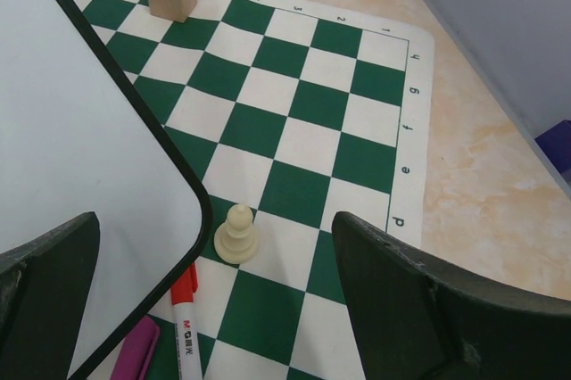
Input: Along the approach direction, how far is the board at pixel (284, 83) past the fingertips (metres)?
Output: 0.146 m.
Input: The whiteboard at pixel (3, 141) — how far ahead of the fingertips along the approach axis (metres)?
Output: 0.018 m.
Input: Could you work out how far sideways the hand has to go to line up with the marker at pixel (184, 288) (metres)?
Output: Left by 0.018 m.
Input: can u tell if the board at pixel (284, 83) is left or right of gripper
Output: Right.
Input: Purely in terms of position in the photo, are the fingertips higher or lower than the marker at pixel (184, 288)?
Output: Higher.
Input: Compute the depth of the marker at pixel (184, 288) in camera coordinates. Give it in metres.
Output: 0.192 m.
